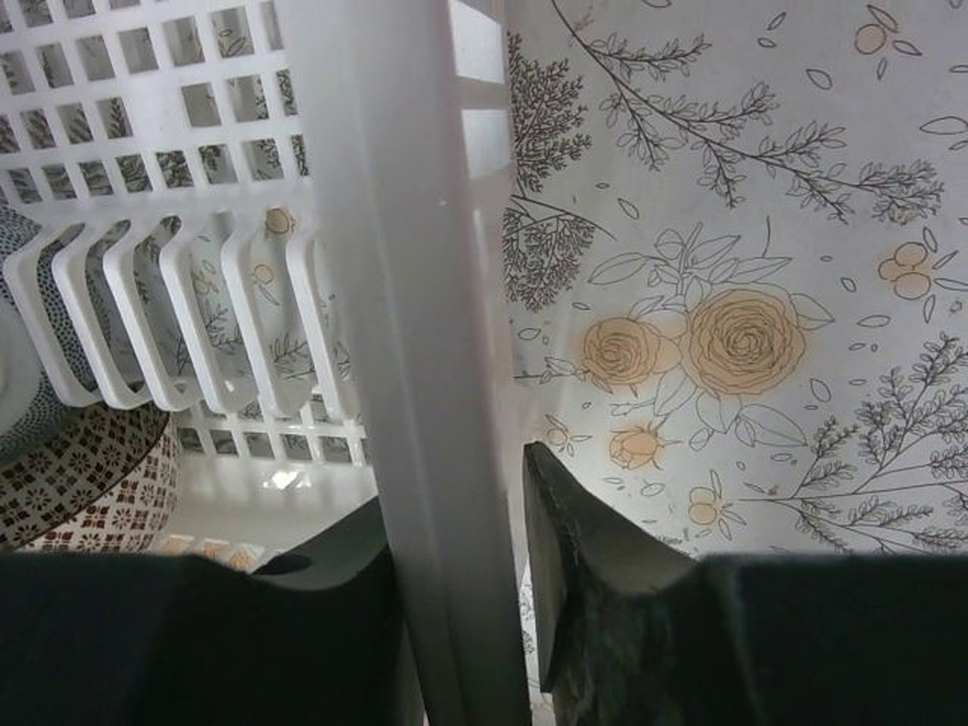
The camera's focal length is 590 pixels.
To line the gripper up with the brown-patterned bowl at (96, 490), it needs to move 5.8 inches left.
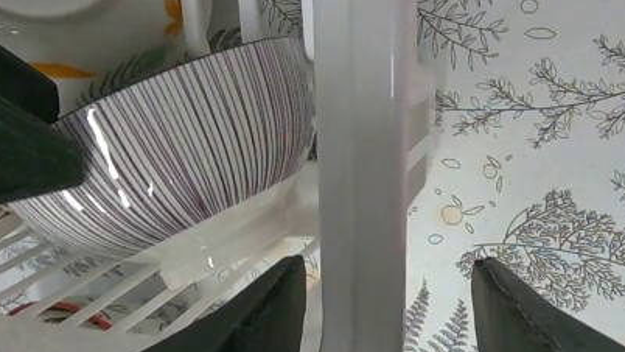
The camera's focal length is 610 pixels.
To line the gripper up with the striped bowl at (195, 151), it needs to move 2.2 inches left.
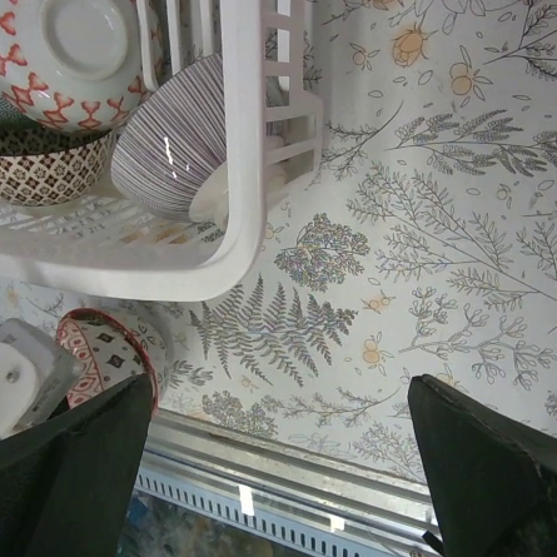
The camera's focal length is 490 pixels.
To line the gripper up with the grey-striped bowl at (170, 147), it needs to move 2.2 inches left.
